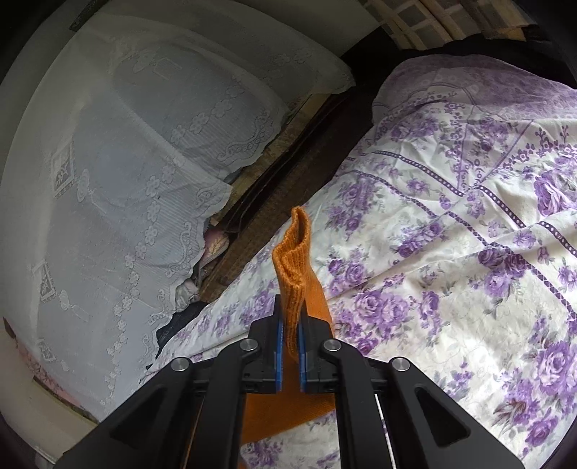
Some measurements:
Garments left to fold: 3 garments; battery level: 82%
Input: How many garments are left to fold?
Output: 3 garments
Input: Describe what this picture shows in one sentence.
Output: A black gripper is at an orange knitted item above a white sheet with purple flowers, with a sheer white lace curtain off to the left.
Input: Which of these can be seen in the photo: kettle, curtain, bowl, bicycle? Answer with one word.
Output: Curtain
Input: So how far away from us is the surface at (267, 377) in this picture?
Output: Approximately 2.6 inches.
Input: is the camera less than 12 inches away from the bedsheet at (451, 271)
Yes or no?
Output: Yes.
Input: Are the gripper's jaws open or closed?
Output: The gripper's jaws look nearly closed, with an orange knitted item between them.
